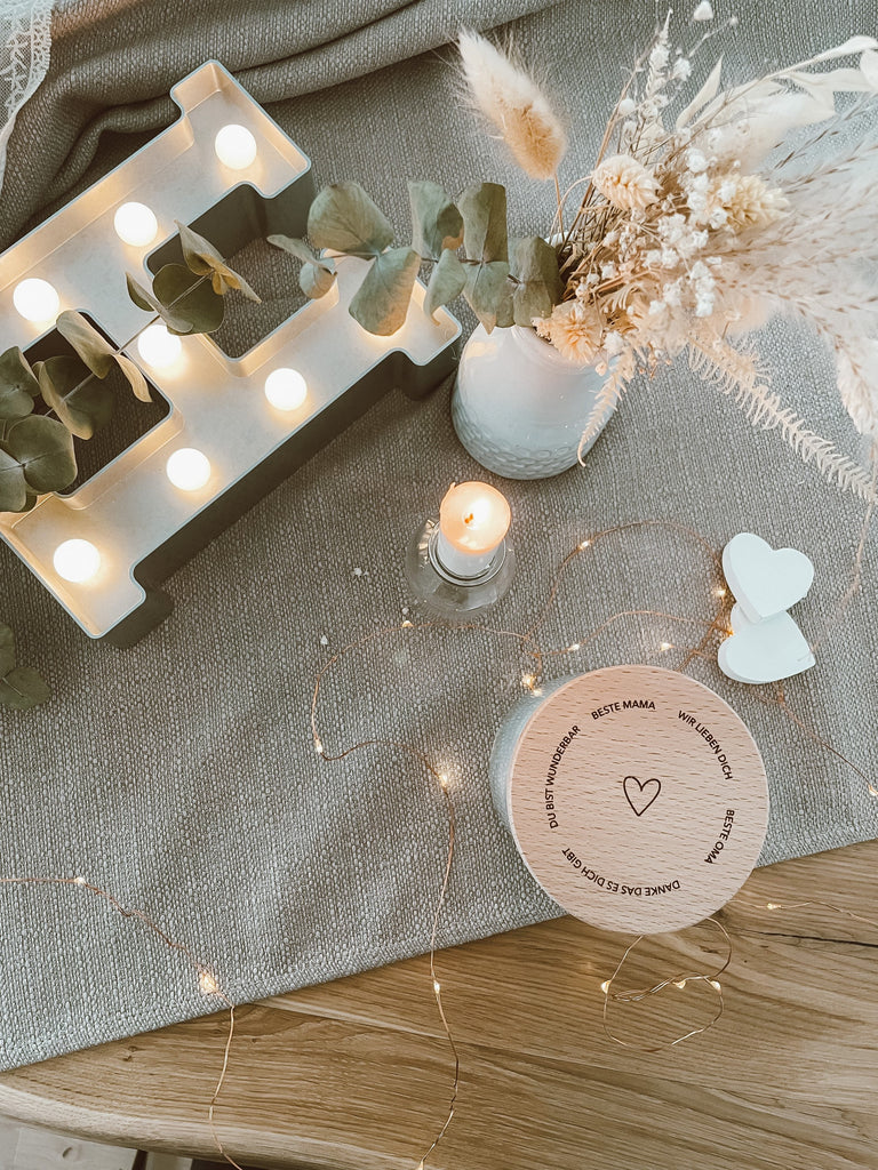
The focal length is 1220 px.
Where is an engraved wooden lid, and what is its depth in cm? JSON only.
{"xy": [638, 799], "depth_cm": 49.0}
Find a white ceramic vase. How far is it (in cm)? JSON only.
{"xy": [521, 403], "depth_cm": 50.8}
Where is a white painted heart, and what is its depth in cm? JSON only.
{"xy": [765, 576], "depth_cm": 57.4}
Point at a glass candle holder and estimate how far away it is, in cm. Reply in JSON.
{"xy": [449, 582], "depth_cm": 56.3}
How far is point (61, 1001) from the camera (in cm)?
53.4
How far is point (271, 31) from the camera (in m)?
0.56
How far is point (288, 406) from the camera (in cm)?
54.1
